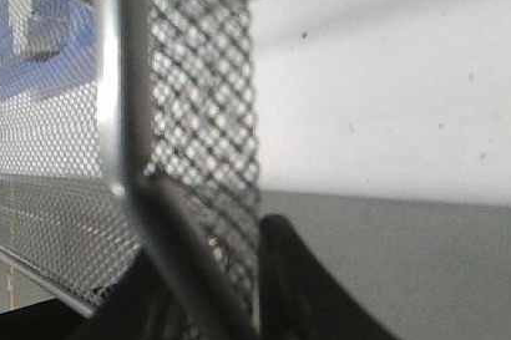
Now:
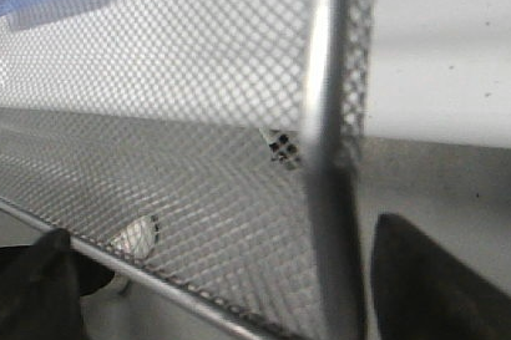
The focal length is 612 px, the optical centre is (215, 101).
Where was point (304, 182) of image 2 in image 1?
moved
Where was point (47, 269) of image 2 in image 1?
on the gripper
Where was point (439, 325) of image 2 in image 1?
on the gripper
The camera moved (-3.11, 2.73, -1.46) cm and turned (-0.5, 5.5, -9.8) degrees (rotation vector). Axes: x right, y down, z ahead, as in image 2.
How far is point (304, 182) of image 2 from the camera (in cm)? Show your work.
Same point in image 1: it moved, so can't triangulate
Estimated depth ~ 8.8 cm
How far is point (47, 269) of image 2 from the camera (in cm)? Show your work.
Same point in image 1: it moves with the camera, so can't triangulate
Estimated depth ~ 9.6 cm
